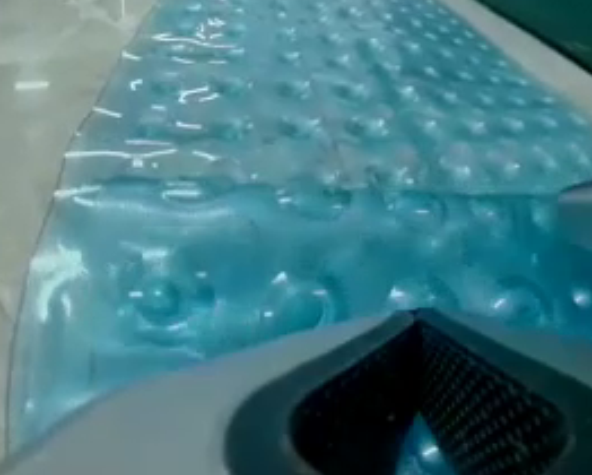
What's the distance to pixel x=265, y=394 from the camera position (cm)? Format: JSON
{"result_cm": 7.9}

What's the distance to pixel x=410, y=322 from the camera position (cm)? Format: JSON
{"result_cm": 10.5}

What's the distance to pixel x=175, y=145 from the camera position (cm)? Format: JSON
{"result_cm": 17.9}

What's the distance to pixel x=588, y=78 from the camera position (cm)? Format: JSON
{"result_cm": 35.1}

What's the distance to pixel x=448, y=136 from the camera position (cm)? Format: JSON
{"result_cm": 20.7}

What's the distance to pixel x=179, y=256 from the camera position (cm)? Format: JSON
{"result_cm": 14.2}

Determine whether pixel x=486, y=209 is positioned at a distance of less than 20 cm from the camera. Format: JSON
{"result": true}

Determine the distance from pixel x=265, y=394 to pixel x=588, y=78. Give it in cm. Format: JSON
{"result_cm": 58.5}

